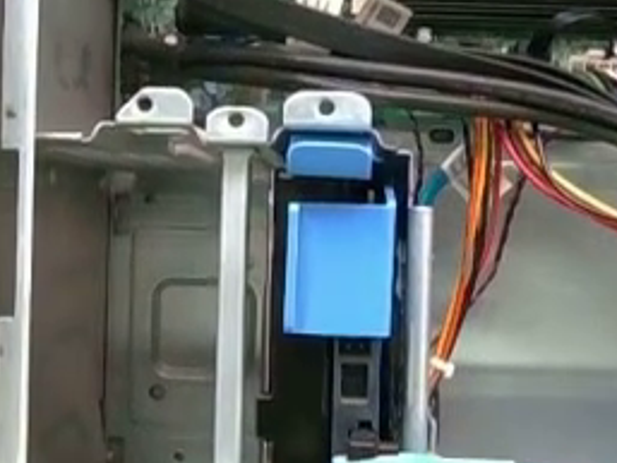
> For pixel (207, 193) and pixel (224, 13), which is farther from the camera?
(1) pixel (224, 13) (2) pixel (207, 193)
2
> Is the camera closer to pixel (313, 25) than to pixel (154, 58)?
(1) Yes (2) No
1
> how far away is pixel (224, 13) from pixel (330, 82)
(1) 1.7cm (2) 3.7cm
2
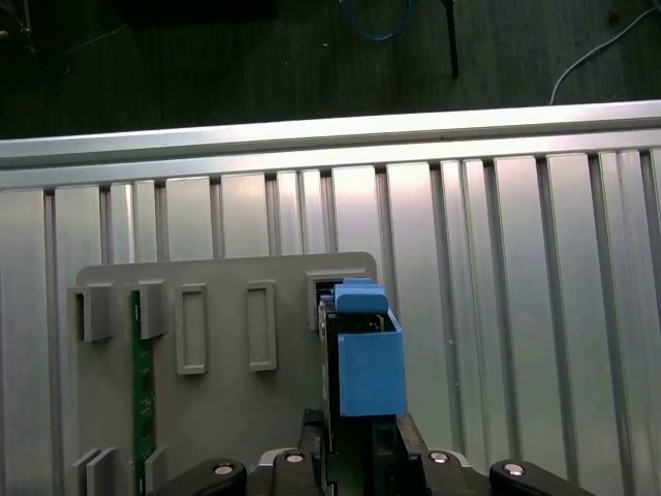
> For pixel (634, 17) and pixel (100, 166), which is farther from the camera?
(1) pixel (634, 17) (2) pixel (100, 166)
1
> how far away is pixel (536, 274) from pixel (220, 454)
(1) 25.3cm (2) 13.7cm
1
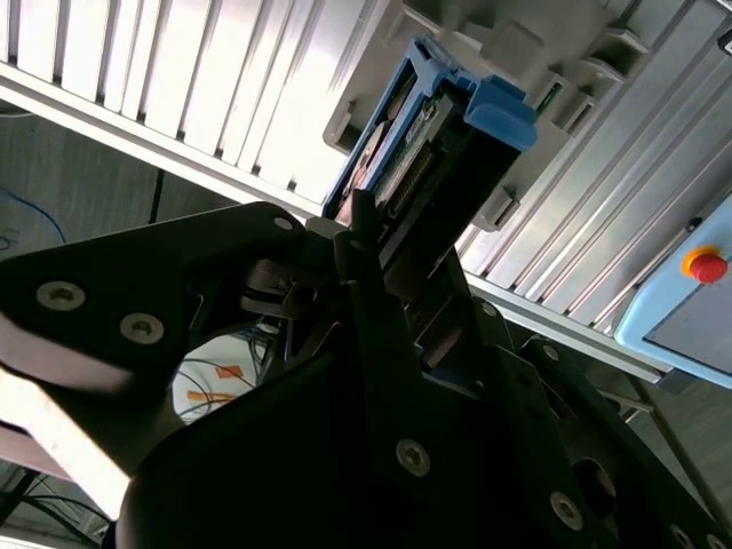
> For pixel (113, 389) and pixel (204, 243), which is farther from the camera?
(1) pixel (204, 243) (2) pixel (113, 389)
1
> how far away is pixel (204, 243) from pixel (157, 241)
0.9cm
